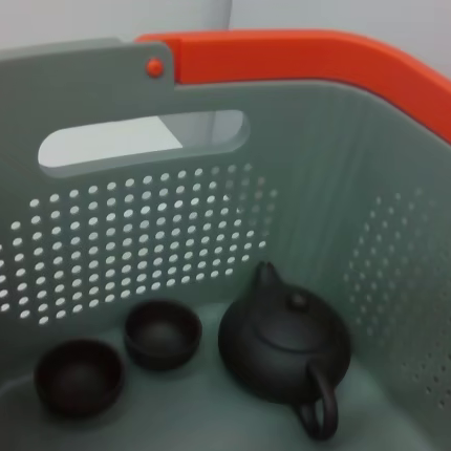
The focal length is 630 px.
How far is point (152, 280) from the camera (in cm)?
39.9
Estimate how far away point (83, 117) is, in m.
0.301
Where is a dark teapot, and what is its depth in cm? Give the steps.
Position in the image: (282, 338)
Endpoints: (233, 304), (337, 384)
Apparent size = √((337 − 233)² + (384 − 304)²) = 131 px
Actual size ≈ 8.1 cm
Depth = focal length × actual size ÷ apparent size = 630 × 8.1 ÷ 131 = 39.0 cm
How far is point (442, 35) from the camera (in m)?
0.436
